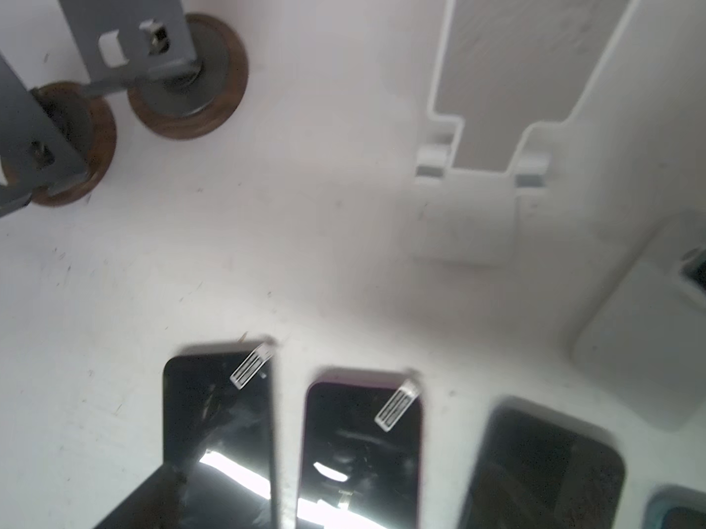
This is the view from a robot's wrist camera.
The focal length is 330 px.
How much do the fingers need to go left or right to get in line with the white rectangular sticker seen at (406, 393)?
right by 4.4 centimeters
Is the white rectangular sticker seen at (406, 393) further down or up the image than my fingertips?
up
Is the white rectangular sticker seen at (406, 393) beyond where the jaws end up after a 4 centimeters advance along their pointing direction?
yep
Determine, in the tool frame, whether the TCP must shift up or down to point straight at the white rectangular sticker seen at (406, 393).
down
